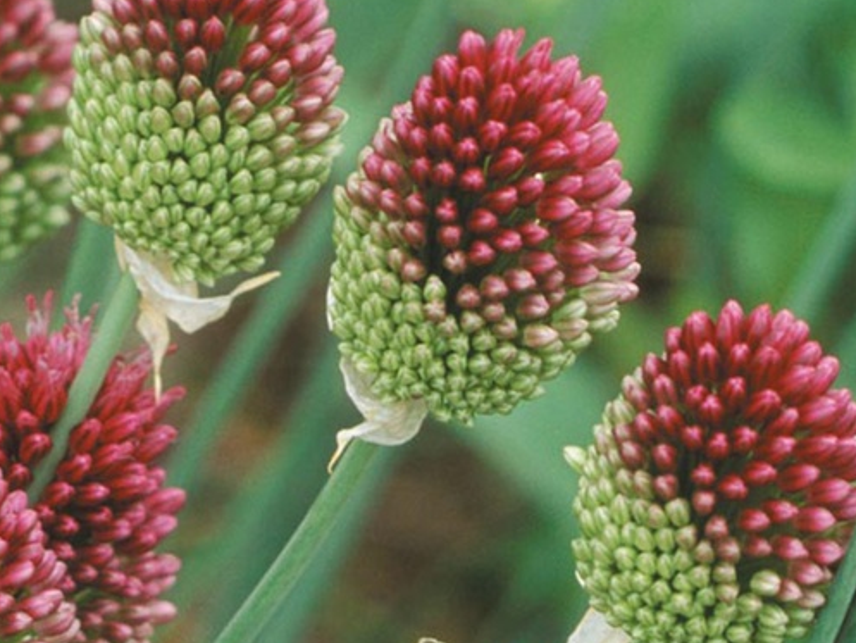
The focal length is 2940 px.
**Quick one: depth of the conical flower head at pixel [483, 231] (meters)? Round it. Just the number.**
0.22

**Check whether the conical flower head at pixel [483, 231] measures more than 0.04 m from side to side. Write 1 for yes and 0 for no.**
0

